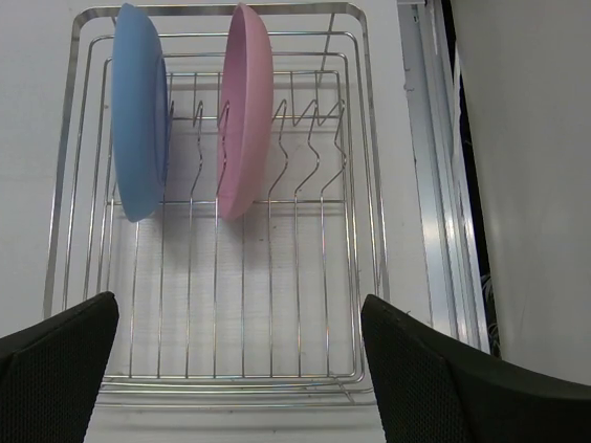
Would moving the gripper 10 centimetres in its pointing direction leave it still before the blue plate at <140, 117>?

yes

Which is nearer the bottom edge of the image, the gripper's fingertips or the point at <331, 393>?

the point at <331, 393>

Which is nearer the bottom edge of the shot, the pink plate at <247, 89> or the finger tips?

the finger tips

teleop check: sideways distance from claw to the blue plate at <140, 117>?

8.5 centimetres to the left

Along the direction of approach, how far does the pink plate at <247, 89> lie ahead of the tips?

20.6 centimetres

